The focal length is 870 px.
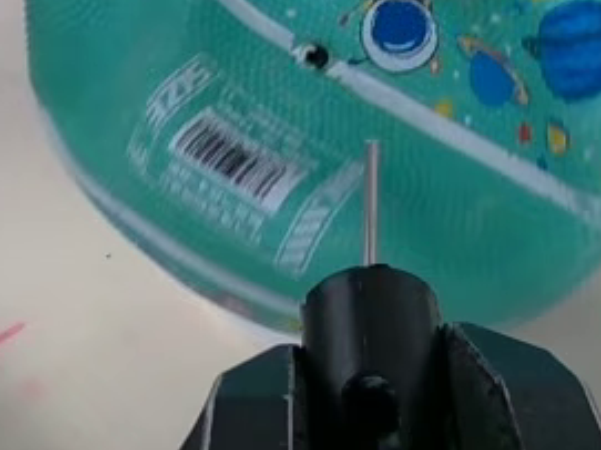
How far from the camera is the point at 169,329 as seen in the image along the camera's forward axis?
0.867 ft

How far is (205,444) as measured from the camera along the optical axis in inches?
2.91

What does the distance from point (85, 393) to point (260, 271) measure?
78 mm

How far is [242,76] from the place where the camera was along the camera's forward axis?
0.704ft

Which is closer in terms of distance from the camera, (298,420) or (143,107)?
(298,420)

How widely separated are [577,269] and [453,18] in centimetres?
6.1

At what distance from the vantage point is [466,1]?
0.18 m

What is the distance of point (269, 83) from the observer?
0.693 feet

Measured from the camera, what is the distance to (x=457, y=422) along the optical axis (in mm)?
89

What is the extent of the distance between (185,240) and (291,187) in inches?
1.20

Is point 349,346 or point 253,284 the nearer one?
point 349,346

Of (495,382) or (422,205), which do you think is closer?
(495,382)

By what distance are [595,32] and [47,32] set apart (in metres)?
0.14

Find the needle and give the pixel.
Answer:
(369, 202)

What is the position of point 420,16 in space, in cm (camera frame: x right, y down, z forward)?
(2.6, -4.4, 19.3)

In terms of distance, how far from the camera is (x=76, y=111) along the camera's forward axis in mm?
226

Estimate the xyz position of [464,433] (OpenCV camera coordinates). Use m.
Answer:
(0.017, 0.021, 0.087)

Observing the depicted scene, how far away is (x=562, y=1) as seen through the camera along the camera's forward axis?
0.17 meters
